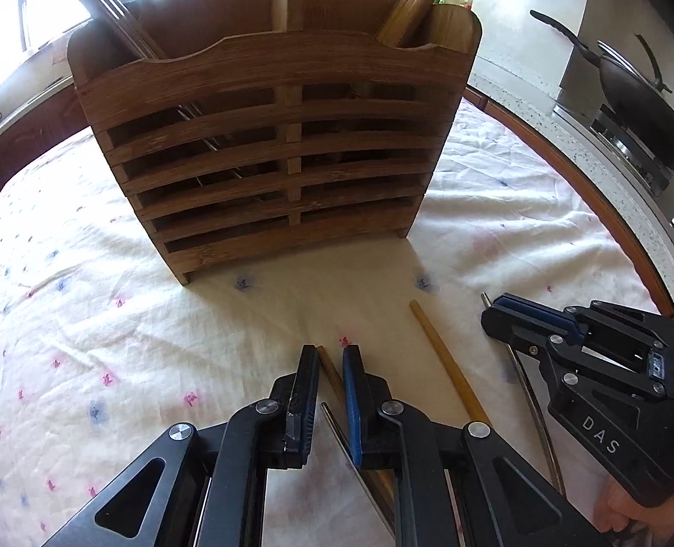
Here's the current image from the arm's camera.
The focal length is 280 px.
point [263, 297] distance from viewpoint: 5.5 in
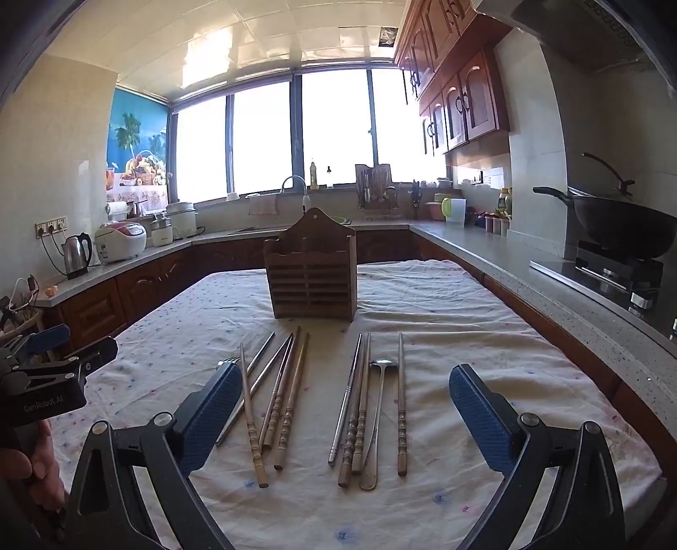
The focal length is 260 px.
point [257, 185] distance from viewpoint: 83.6 in
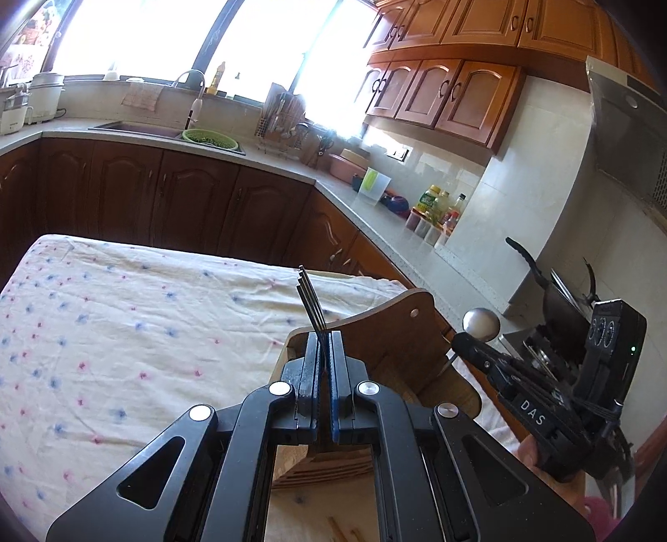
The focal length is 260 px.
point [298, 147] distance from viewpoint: 55.7 in
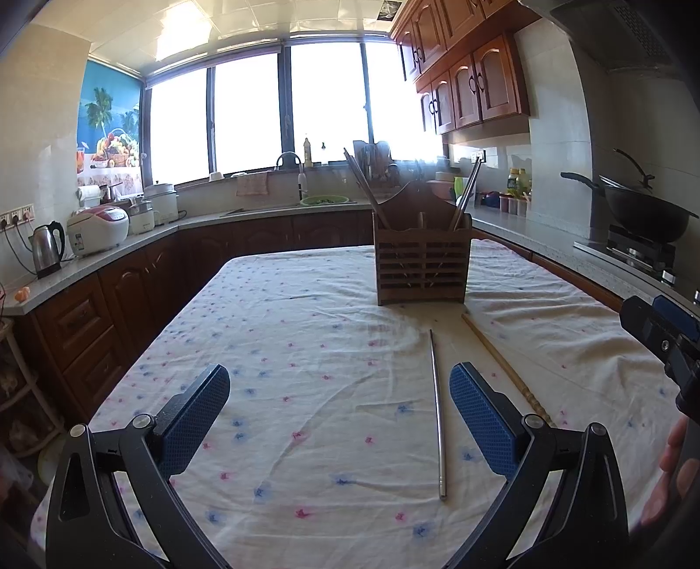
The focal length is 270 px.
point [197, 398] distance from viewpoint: 2.9 in
